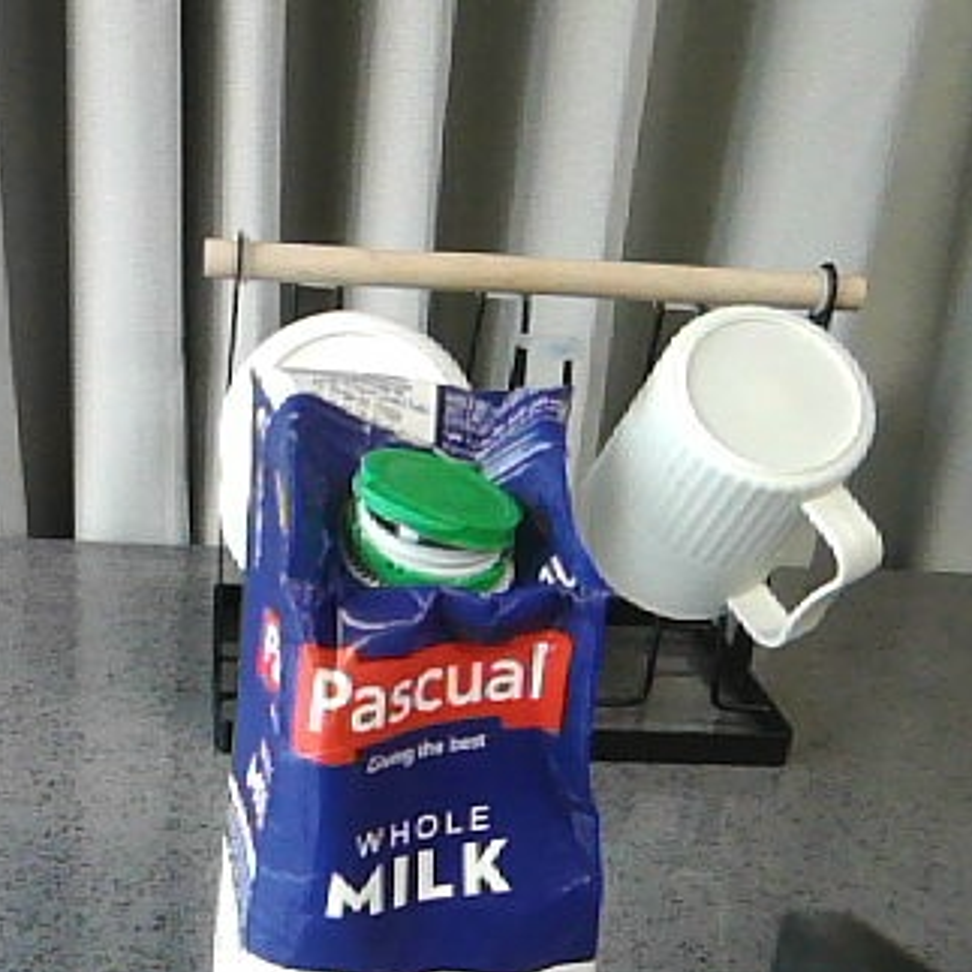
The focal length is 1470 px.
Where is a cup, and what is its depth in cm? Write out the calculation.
Pixel: (741, 437)
Edge pixels: (670, 615), (842, 346)
Size in pixels = √((842 - 670)² + (615 - 346)²) = 319 px
Actual size ≈ 11.5 cm
Depth = focal length · actual size / size in pixels = 1470 · 11.5 / 319 = 53.0 cm
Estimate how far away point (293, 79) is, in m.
0.660
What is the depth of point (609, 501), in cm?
54.7
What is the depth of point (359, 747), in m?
0.252
